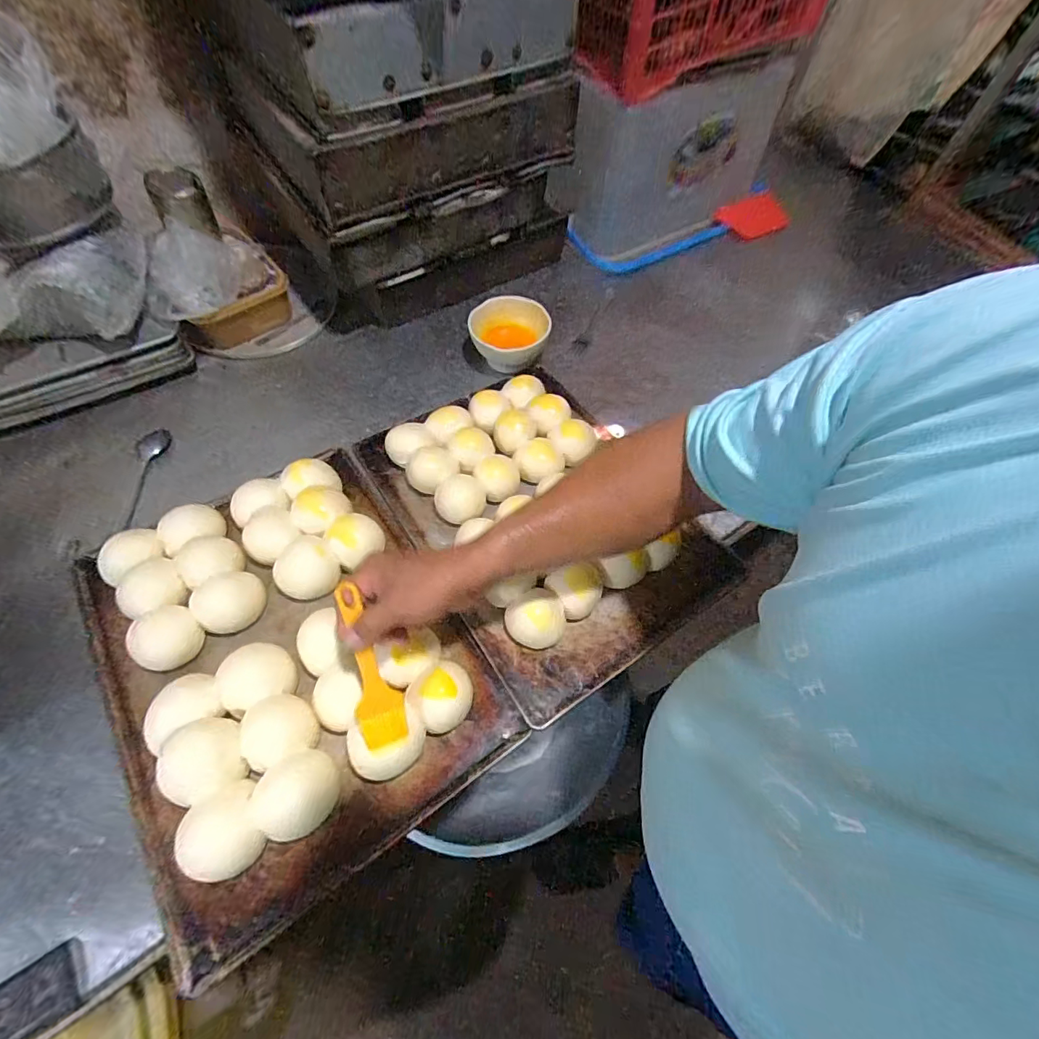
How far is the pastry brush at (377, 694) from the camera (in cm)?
42.0
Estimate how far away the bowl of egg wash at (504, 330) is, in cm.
75.6
